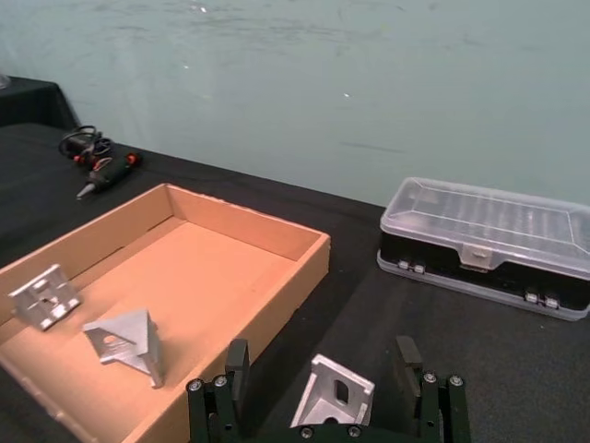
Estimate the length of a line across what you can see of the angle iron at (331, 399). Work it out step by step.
True size: about 3.6 cm
Edges: (304, 390), (370, 412)
Size in the image = sqrt((370 - 304)^2 + (412 - 390)^2) = 70 px
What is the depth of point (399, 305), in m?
0.284
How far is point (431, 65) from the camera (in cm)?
55.7
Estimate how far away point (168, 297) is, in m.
0.302
